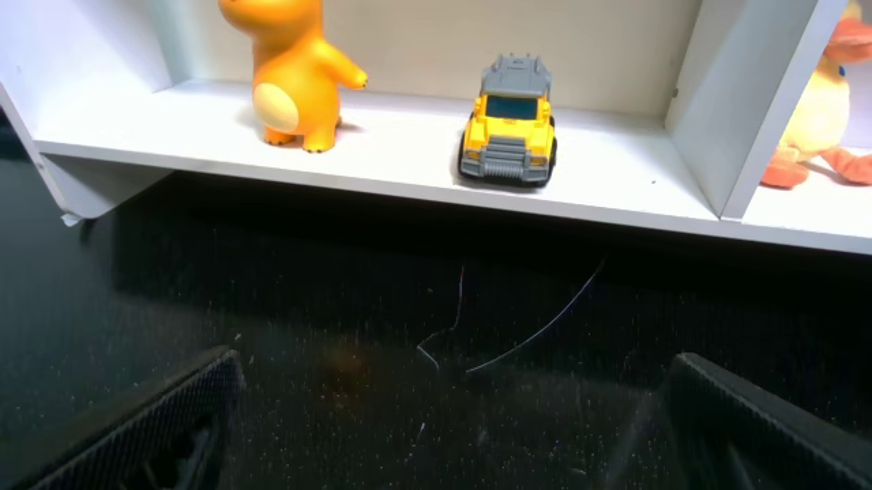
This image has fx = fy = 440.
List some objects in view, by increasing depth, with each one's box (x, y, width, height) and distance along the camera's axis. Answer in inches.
- yellow toy truck: [458, 54, 99, 132]; 10.4 in
- white shelf: [743, 158, 129, 95]; 11.0 in
- yellow plush duck: [762, 0, 110, 189]; 11.8 in
- orange dinosaur toy: [219, 0, 149, 152]; 12.2 in
- white shelf: [34, 82, 684, 152]; 12.7 in

